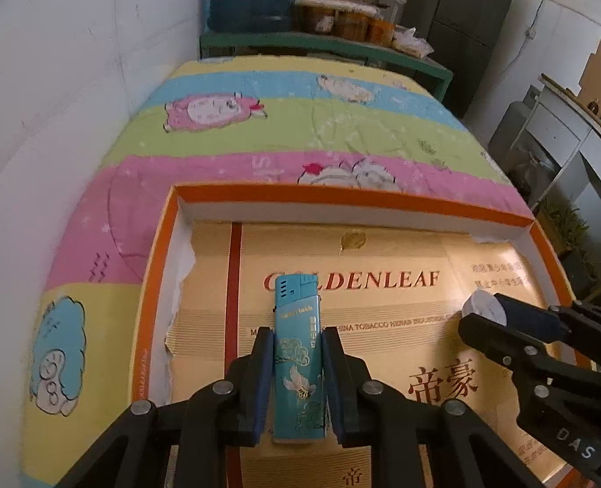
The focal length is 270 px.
By what amount is pixel (473, 158) deeper than pixel (331, 223)?
a: 0.07 metres
b: 0.34 metres
c: 0.12 metres
d: 0.20 metres
Answer: c: 0.12 metres
So how far away from us is pixel (88, 112) in this picture?
a: 0.04 metres
b: 0.08 metres
c: 0.02 metres
d: 0.18 metres
Answer: d: 0.18 metres
I want to know how far pixel (228, 177) is from the camera.
a: 0.20 metres
b: 0.12 metres
Answer: a: 0.20 metres
In this picture, how far from the camera is pixel (235, 214)?
a: 0.16 metres
b: 0.09 metres
c: 0.05 metres
Answer: a: 0.16 metres
How much farther away does pixel (417, 109) sit than pixel (275, 373)?
a: 0.16 metres
b: 0.06 metres
c: 0.26 metres
d: 0.09 metres
Answer: c: 0.26 metres
